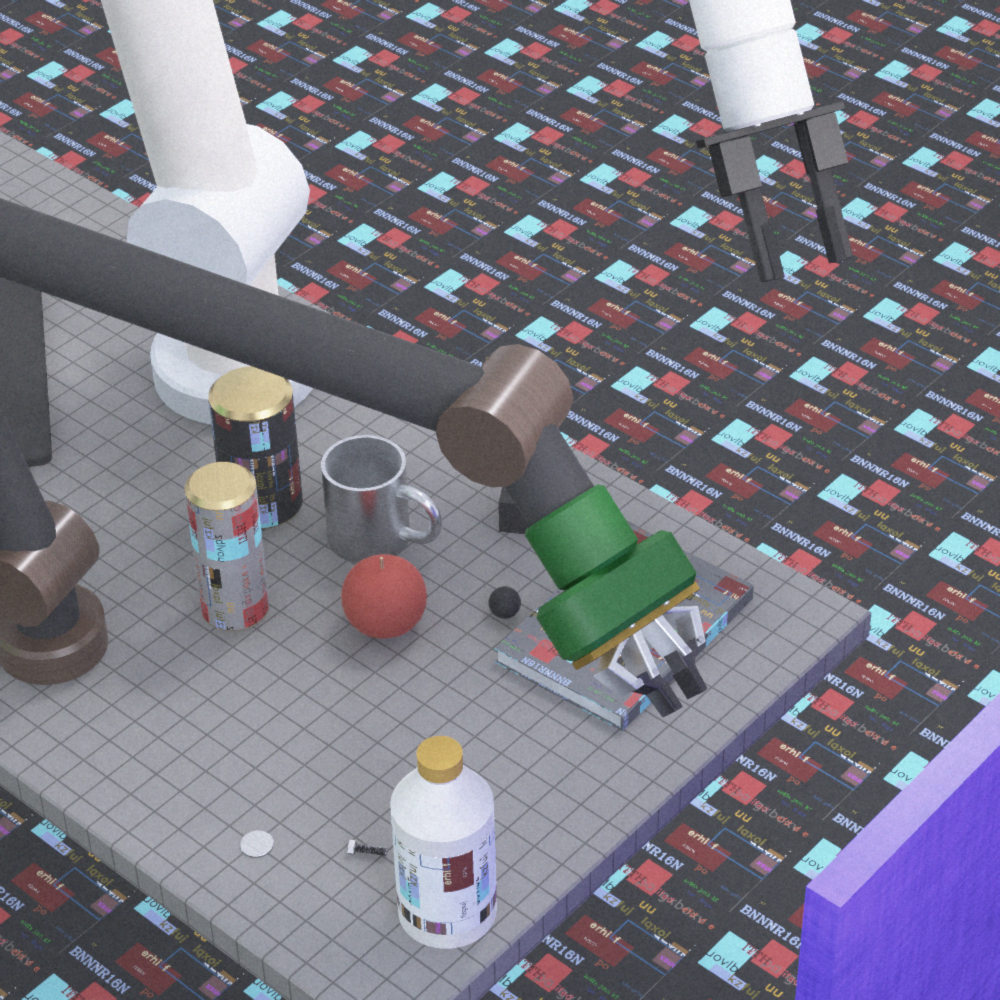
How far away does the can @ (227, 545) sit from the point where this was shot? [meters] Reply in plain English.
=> In this image, the depth of the can @ (227, 545) is roughly 1.9 meters.
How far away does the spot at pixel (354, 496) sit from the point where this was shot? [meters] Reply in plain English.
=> In this image, the depth of the spot at pixel (354, 496) is roughly 2.0 meters.
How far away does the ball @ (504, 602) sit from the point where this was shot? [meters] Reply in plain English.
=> In this image, the depth of the ball @ (504, 602) is roughly 2.0 meters.
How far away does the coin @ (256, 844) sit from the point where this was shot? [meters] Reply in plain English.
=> In this image, the depth of the coin @ (256, 844) is roughly 1.8 meters.
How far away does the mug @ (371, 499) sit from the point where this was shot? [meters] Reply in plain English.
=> In this image, the depth of the mug @ (371, 499) is roughly 2.0 meters.
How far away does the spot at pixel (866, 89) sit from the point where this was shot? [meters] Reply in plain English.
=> In this image, the depth of the spot at pixel (866, 89) is roughly 3.6 meters.
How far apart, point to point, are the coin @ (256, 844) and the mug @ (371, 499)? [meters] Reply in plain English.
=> Taking depth into account, the coin @ (256, 844) and the mug @ (371, 499) are 0.3 meters apart.
